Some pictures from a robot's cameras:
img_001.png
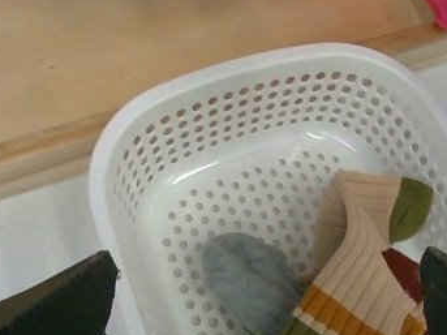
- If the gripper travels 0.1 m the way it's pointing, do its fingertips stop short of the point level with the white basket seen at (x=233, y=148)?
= yes
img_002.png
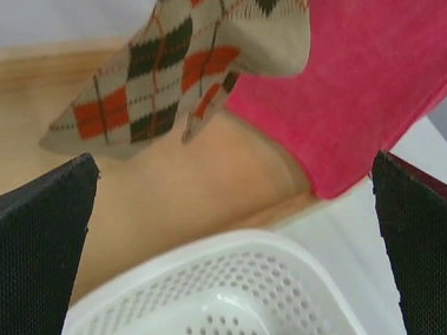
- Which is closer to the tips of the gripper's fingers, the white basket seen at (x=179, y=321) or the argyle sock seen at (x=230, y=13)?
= argyle sock
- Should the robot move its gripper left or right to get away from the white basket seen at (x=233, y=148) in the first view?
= right
